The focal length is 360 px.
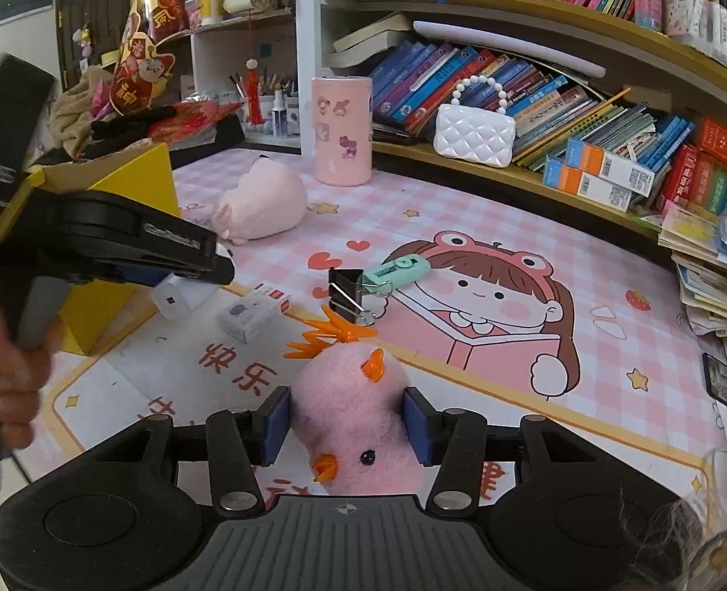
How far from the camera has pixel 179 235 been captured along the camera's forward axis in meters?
0.147

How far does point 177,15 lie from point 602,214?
41.48 inches

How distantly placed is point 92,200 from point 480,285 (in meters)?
0.320

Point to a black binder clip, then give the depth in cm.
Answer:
(348, 296), 27.9 cm

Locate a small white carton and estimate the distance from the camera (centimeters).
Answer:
[255, 313], 27.3 centimeters

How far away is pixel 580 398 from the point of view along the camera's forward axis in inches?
9.20

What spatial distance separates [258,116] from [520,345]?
648 millimetres

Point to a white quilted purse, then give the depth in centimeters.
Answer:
(475, 133), 50.2 centimeters

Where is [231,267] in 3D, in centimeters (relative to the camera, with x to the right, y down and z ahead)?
(-7.9, -1.7, 20.8)

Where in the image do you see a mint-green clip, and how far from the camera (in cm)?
(397, 269), 33.4 cm

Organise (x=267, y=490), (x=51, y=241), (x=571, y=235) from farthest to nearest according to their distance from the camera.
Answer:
(x=571, y=235) → (x=267, y=490) → (x=51, y=241)

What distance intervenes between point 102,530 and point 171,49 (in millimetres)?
1045

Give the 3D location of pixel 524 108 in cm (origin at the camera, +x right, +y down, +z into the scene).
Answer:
(25.9, -29.8, 48.7)

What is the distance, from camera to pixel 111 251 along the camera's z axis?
125 millimetres

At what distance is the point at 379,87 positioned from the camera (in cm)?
59.7

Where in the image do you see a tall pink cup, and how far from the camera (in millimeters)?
(342, 130), 473 millimeters

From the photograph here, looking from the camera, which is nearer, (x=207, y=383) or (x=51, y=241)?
(x=51, y=241)

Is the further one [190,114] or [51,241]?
[190,114]

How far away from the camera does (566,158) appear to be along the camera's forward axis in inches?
17.96

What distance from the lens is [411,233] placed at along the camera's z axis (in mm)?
416

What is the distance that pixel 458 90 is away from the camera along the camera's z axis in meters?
0.493

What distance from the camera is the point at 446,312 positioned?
1.009 feet

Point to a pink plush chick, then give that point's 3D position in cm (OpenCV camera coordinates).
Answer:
(358,413), at (-0.2, 4.0, 11.8)
